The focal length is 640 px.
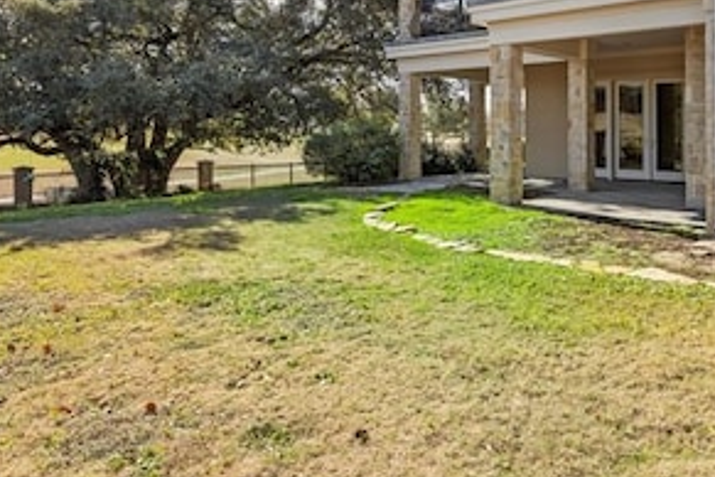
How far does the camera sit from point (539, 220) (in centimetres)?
950

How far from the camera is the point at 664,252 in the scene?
7316 mm

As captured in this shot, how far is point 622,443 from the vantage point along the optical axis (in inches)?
132

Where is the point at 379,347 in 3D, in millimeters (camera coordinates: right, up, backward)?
(201, -761, -4943)

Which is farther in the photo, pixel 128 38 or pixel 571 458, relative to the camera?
pixel 128 38

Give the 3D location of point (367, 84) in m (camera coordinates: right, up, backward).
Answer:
(0.38, 4.94, -19.99)

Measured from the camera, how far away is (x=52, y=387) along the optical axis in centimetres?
471

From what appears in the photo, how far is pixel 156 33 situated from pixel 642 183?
13.5 meters

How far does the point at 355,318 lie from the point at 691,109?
7.48 metres

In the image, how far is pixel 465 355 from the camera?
184 inches

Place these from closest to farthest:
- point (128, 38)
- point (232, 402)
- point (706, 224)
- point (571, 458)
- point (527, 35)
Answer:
point (571, 458) → point (232, 402) → point (706, 224) → point (527, 35) → point (128, 38)

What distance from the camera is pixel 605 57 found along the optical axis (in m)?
13.8

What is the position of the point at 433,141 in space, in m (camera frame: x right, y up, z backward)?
(2.29, 2.89, -18.39)

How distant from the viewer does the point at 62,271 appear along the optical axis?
7.93 meters

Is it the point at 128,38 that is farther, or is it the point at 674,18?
the point at 128,38

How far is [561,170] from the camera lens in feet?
51.6

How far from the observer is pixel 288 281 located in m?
6.98

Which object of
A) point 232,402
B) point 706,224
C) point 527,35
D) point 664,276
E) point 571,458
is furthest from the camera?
point 527,35

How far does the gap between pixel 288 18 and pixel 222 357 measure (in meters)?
15.2

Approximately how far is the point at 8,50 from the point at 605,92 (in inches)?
564

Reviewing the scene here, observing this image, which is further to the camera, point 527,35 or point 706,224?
point 527,35

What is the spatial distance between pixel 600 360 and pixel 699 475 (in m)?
1.42

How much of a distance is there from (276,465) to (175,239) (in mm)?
6547
